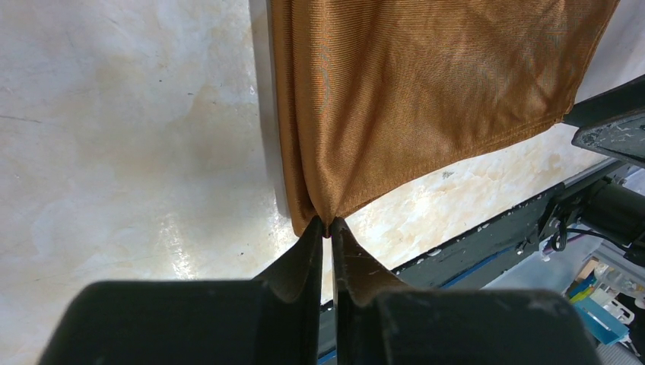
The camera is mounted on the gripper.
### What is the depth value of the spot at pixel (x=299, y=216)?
about 15.7 centimeters

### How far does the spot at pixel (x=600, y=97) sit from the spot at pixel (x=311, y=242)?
about 26.6 centimeters

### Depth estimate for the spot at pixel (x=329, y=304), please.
about 8.8 centimeters

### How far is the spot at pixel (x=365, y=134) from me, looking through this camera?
about 15.8 centimeters

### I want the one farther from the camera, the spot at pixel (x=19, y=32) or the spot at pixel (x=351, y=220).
the spot at pixel (x=351, y=220)

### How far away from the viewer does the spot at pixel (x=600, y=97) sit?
about 24.6 centimeters

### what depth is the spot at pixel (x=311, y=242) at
about 11.0 centimeters

